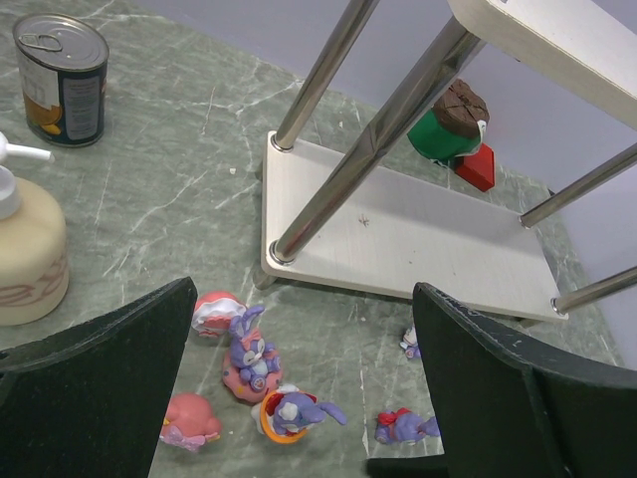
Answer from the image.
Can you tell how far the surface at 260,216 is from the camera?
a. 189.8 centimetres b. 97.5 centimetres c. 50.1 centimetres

c. 50.1 centimetres

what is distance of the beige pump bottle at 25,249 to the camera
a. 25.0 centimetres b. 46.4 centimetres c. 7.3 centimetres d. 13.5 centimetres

a. 25.0 centimetres

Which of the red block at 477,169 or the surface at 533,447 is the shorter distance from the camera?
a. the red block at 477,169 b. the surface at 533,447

b. the surface at 533,447

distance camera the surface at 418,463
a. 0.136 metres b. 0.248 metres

b. 0.248 metres

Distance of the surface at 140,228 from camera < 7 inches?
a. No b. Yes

a. No

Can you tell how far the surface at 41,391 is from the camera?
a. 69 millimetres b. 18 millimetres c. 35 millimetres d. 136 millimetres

a. 69 millimetres

